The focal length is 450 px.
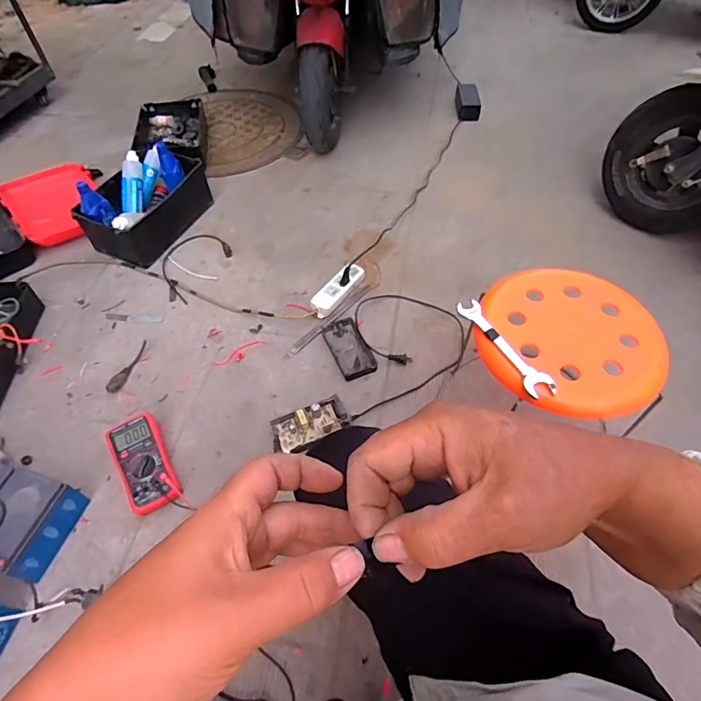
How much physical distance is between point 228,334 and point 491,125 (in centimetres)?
114.8

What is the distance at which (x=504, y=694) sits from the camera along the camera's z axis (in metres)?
0.340

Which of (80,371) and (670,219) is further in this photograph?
(670,219)

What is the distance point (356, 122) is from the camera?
1.521 metres

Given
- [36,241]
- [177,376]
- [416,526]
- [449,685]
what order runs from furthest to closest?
[36,241] > [177,376] > [449,685] > [416,526]

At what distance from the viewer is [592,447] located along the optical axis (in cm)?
20.6

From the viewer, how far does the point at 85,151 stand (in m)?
1.680

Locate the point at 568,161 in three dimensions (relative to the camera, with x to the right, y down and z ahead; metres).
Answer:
(0.662, -0.573, 1.377)

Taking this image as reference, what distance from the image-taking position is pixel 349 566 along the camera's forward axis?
192mm

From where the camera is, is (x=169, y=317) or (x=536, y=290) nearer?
(x=536, y=290)

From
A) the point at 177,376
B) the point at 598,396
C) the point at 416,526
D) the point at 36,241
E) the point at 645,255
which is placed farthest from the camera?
the point at 36,241

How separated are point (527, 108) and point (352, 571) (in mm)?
1728

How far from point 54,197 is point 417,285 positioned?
1.101m

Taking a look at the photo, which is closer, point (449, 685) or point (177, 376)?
point (449, 685)

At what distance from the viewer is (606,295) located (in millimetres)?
729

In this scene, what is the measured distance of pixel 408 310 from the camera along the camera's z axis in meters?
1.111

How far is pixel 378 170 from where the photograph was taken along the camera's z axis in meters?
1.481

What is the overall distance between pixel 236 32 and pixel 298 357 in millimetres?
1141

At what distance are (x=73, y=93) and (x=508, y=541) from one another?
2234 millimetres

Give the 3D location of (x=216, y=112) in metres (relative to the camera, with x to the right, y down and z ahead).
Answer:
(-0.497, -0.885, 1.689)

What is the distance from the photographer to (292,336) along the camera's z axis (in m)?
1.062

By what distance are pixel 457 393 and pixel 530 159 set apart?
895mm

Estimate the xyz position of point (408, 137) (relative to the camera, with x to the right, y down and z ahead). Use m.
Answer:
(0.197, -0.731, 1.557)
